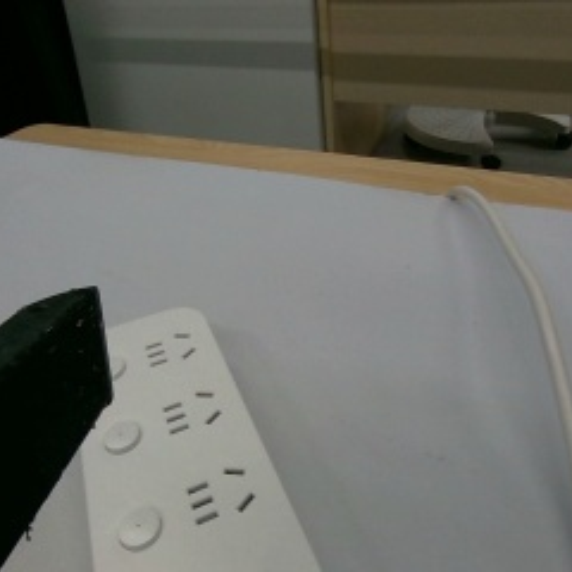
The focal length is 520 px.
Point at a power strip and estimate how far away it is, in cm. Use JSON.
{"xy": [191, 511], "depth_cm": 17.8}
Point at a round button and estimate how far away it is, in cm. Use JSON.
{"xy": [141, 525], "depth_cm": 17.4}
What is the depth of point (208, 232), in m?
0.39
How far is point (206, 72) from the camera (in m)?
1.45
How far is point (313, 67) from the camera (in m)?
1.37
